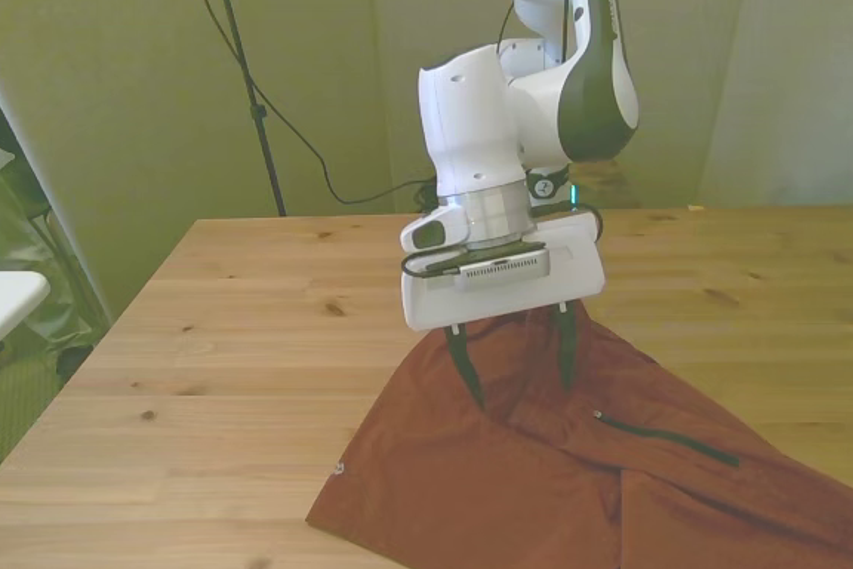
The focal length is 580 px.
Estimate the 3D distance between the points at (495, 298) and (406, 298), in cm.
8.7
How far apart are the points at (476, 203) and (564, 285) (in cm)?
12.3
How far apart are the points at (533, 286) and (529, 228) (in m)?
0.06
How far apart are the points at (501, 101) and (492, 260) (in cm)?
14.9
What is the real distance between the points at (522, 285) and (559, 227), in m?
0.07
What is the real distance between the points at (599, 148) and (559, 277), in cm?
12.8
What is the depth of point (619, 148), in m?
0.55
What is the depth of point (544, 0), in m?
0.67
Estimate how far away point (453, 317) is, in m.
0.57
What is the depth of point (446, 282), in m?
0.56
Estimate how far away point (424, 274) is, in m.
0.56
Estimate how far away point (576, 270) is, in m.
0.56
